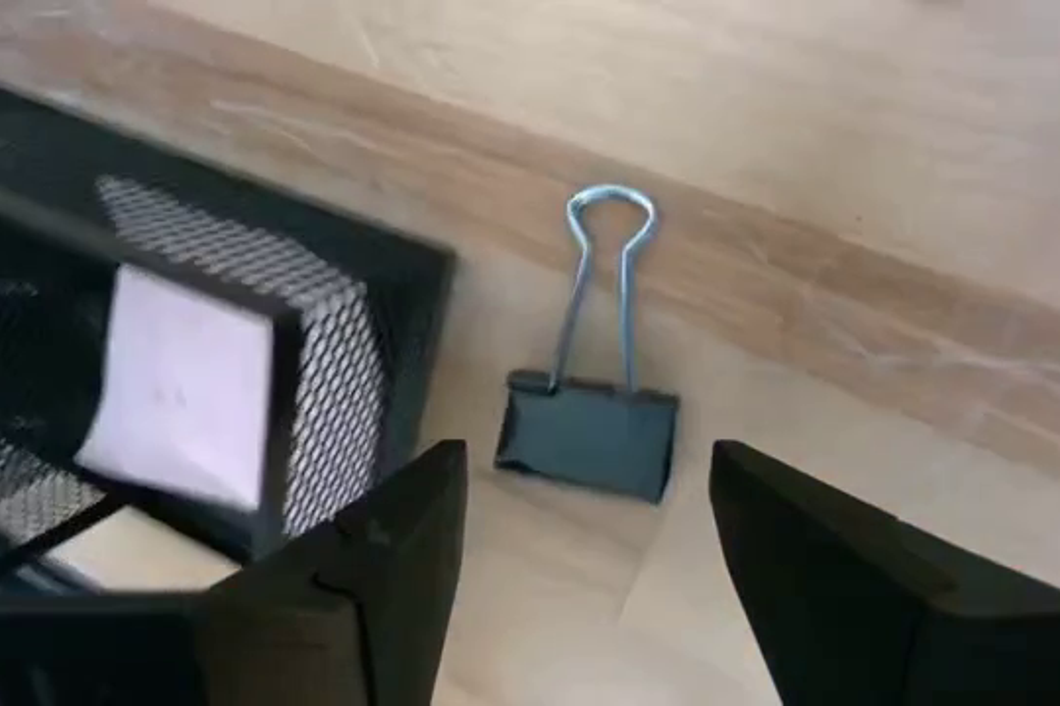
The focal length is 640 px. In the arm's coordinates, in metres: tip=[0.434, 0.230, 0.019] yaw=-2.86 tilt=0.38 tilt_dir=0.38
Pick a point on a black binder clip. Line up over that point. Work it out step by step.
Black binder clip: at (587, 432)
Spot straight below the gripper: (601, 441)
Gap right in the image ≈ -0.003 m
Gap up in the image ≈ 0.001 m
Image right, in the arm's axes = (cos(yaw), sin(yaw)) = (cos(-2.86), sin(-2.86)) = (-0.961, -0.278)
Image up, in the arm's axes = (-sin(yaw), cos(yaw)) = (0.278, -0.961)
Move = gap right * image right + gap up * image up = -0.003 * (-0.961, -0.278) + 0.001 * (0.278, -0.961) = (0.003, 0.000) m
New position = tip + move = (0.434, 0.230) + (0.003, 0.000) = (0.437, 0.230) m
Distance to move = sqrt(0.003^2 + 0.000^2) = 0.003 m
Lined up before the move (within 0.02 m)? 0.003 < 0.02, so yes
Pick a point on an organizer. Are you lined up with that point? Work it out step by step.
Organizer: at (193, 373)
Spot straight below the gripper: (601, 441)
Gap right in the image ≈ -0.090 m
Gap up in the image ≈ 0.002 m
Image right, in the arm's axes = (cos(yaw), sin(yaw)) = (cos(-2.86), sin(-2.86)) = (-0.961, -0.278)
Image up, in the arm's axes = (-sin(yaw), cos(yaw)) = (0.278, -0.961)
Move = gap right * image right + gap up * image up = -0.090 * (-0.961, -0.278) + 0.002 * (0.278, -0.961) = (0.087, 0.023) m
New position = tip + move = (0.434, 0.230) + (0.087, 0.023) = (0.521, 0.253) m
Distance to move = sqrt(0.087^2 + 0.023^2) = 0.090 m
Lined up (within 0.02 m)? 0.090 >= 0.02, so no
